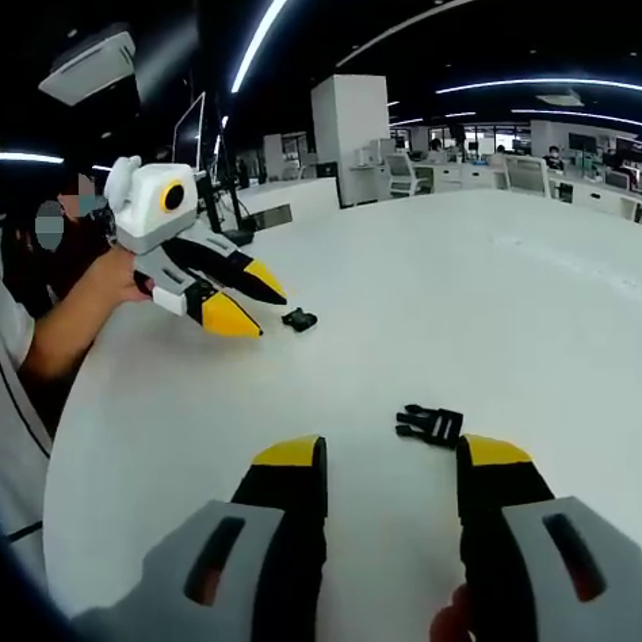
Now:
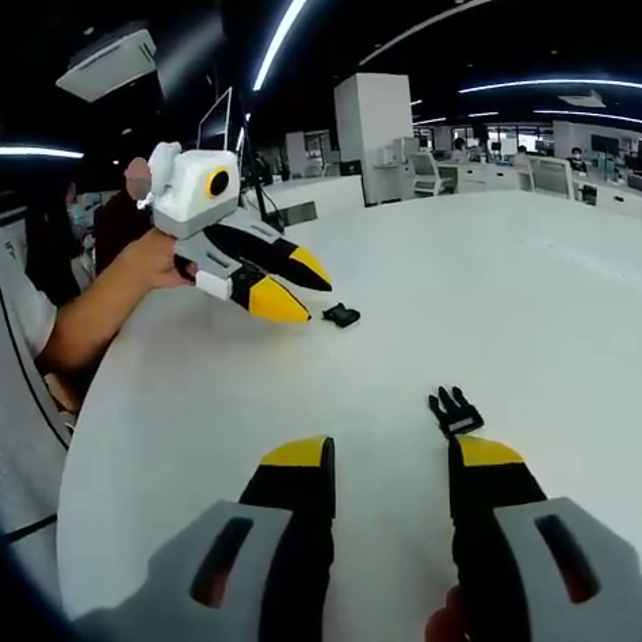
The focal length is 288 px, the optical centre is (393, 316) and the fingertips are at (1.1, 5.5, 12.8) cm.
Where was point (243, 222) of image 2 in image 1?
[200, 235]
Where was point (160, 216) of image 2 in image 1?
[120, 231]
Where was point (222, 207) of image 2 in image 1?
[179, 221]
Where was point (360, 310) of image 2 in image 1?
[318, 314]
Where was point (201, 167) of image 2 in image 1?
[156, 181]
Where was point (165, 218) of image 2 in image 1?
[124, 234]
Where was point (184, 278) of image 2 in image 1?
[144, 293]
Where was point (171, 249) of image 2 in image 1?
[131, 265]
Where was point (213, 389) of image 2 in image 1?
[180, 399]
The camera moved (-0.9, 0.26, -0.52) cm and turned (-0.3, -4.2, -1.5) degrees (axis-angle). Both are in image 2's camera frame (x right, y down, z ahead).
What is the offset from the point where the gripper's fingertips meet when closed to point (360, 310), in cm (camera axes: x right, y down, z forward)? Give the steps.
In image 1: (318, 314)
Lens distortion: too large to triangulate
Depth ≈ 24.3 cm
Right of the camera = (x − centre x) × depth ÷ focal length = (360 − 393) × 24.3 ÷ 288 = -2.8 cm
Down from the camera = (y − centre y) × depth ÷ focal length = (310 − 316) × 24.3 ÷ 288 = -0.5 cm
Offset = (right, down, depth) − fingertips = (-2.8, -0.5, 24.3) − (1.1, 5.5, 12.8) = (-3.9, -6.0, 11.5) cm
Would the fingertips close on that exact spot? no
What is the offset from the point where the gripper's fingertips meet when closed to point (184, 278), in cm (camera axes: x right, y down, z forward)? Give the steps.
In image 1: (144, 293)
Lens distortion: too large to triangulate
Depth ≈ 20.3 cm
Right of the camera ≈ -18.5 cm
Down from the camera ≈ -3.3 cm
Offset = (right, down, depth) − fingertips = (-18.5, -3.3, 20.3) − (1.1, 5.5, 12.8) = (-19.6, -8.8, 7.5) cm
Would the fingertips close on that exact spot? no
